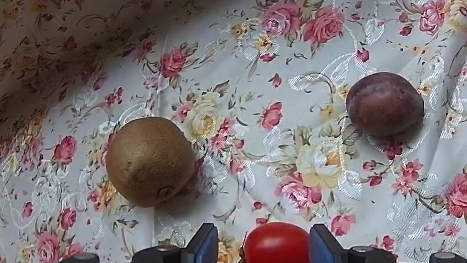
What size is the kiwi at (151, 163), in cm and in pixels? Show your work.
Physical size ≈ 5.0 cm
Opposite edges: (124, 125), (173, 195)
Apparent size = sqrt((173 - 124)^2 + (195 - 125)^2) = 85 px
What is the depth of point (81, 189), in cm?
25.2
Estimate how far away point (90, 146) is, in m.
0.260
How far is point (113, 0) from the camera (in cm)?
25.2
